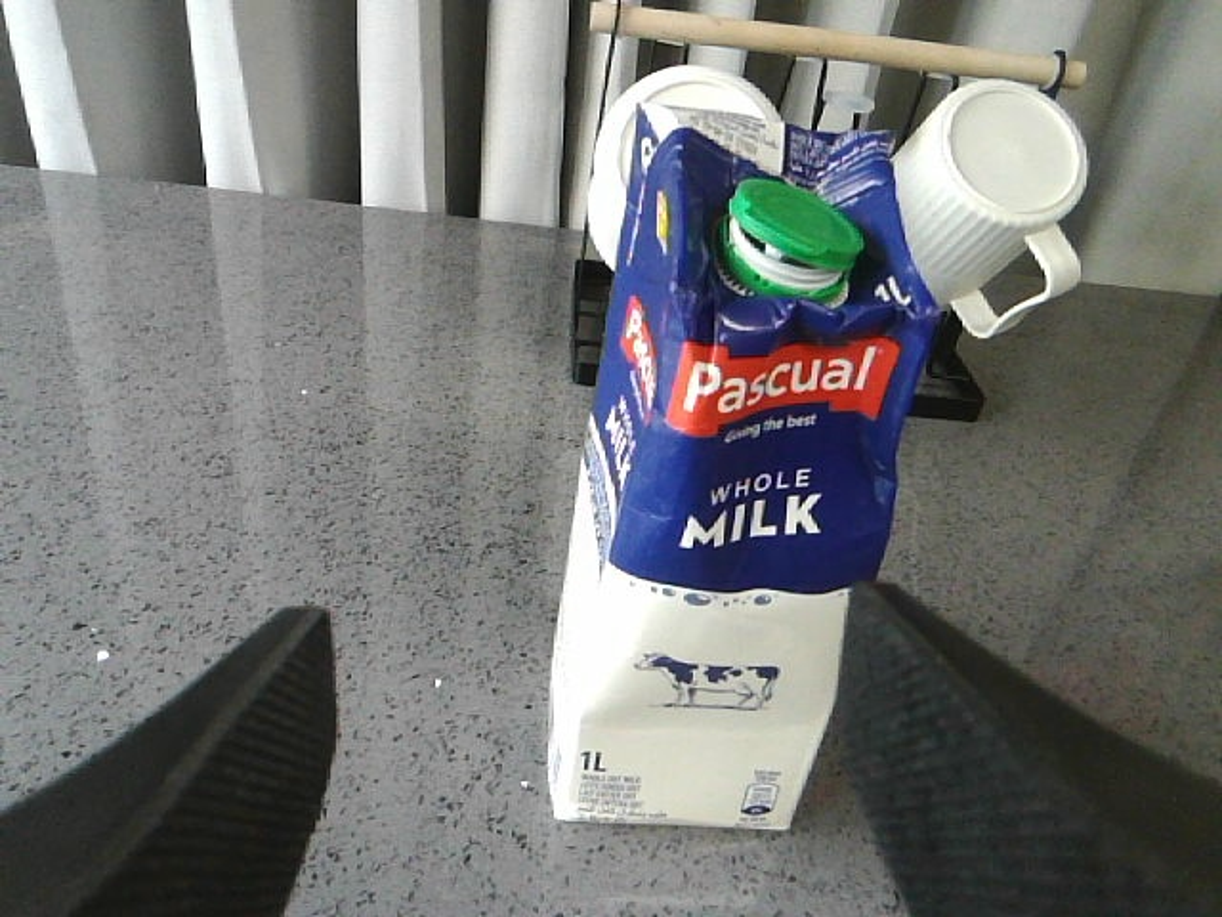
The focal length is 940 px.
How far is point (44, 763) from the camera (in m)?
0.288
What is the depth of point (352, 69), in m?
0.658
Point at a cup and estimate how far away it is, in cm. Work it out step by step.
Position in the image: (990, 170)
Edge pixels: (937, 107), (1058, 294)
Size in pixels = sqrt((1058 - 937)^2 + (294 - 107)^2) = 223 px
Actual size: about 10.0 cm
Distance from the camera = focal length * actual size / size in pixels = 940 * 10.0 / 223 = 42.2 cm
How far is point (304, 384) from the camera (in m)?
0.472
